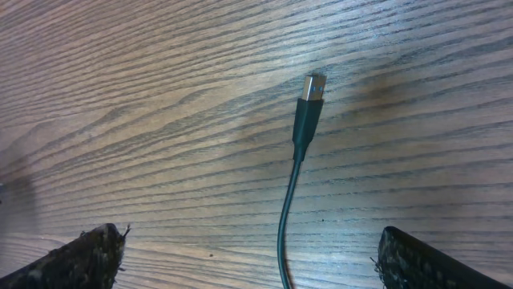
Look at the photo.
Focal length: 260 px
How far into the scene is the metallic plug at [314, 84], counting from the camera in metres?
approx. 0.14 m
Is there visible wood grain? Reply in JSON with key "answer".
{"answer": "yes"}
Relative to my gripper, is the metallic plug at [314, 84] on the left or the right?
right
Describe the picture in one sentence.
A thin black cable with a metal-tipped connector lies on a wood-grain surface, with two dark gripper fingers showing at the bottom corners.
